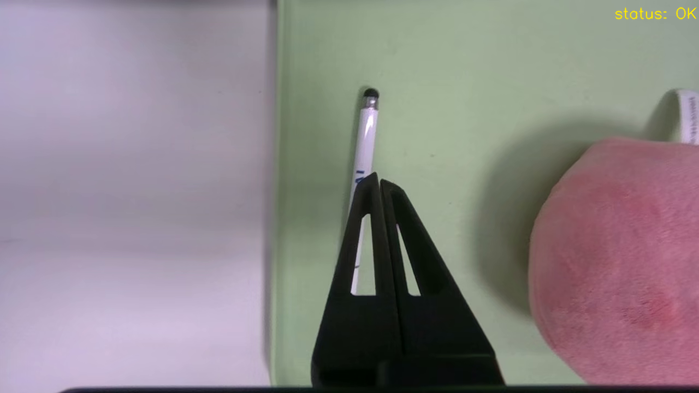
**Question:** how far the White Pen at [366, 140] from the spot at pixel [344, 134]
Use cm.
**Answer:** 1.2 cm

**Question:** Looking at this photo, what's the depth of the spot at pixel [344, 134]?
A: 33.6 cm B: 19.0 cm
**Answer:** B

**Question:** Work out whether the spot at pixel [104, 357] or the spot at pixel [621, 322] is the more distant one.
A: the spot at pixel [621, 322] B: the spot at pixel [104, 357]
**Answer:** B

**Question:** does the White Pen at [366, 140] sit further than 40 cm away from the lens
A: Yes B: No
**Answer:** B

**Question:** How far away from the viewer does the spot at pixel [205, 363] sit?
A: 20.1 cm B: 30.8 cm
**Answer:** A

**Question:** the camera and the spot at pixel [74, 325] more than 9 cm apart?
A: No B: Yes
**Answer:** B

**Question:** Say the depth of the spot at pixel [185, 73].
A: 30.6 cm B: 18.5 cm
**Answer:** B

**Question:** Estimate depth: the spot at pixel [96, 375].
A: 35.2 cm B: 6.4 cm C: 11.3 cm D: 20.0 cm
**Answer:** D

